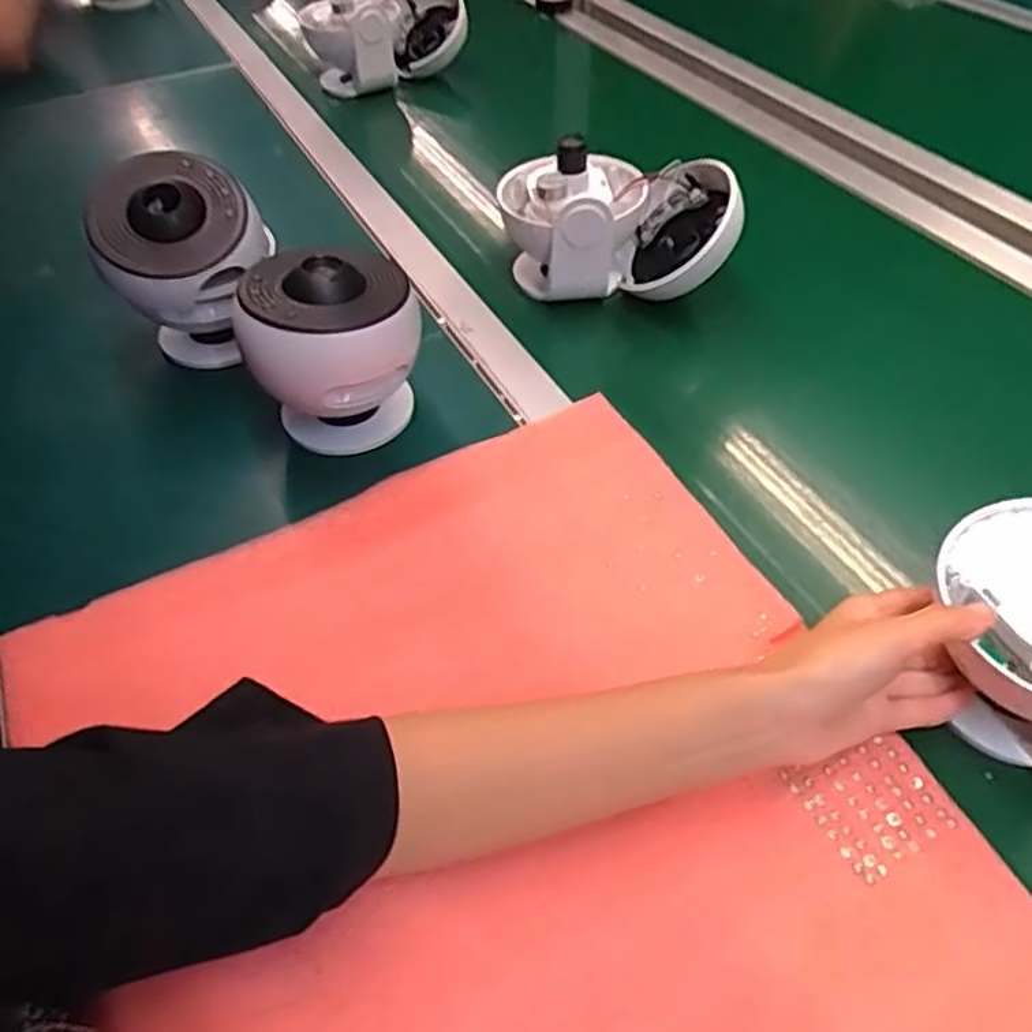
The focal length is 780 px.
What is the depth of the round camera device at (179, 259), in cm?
58.7
